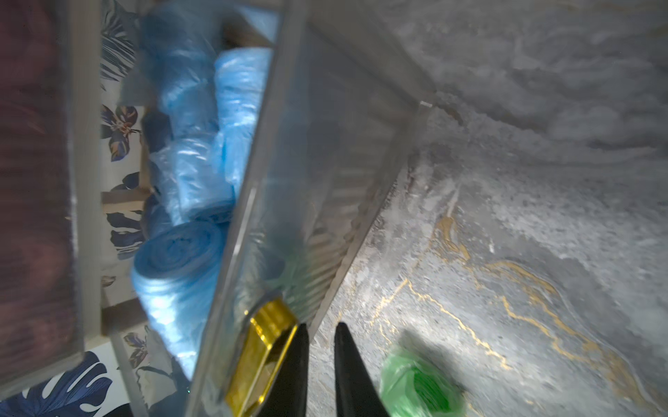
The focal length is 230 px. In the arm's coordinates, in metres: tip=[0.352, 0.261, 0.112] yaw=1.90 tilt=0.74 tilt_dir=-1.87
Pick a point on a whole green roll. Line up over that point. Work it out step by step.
Whole green roll: at (415, 386)
Where the gripper would land: (406, 269)
Error right in the picture ≈ 0.014 m
Error up in the picture ≈ -0.067 m
Picture right, in the arm's axes = (cos(yaw), sin(yaw)) = (cos(1.90), sin(1.90)) = (-0.323, 0.946)
Picture up, in the arm's axes = (-sin(yaw), cos(yaw)) = (-0.946, -0.323)
Move = error right × picture right + error up × picture up = 0.014 × (-0.323, 0.946) + (-0.067) × (-0.946, -0.323) = (0.059, 0.035) m
New position = tip + move = (0.352, 0.261) + (0.059, 0.035) = (0.411, 0.296) m
Length of the move = √(0.059² + 0.035²) = 0.069 m
Already lined up (within 0.02 m)? 0.069 ≥ 0.02, so no
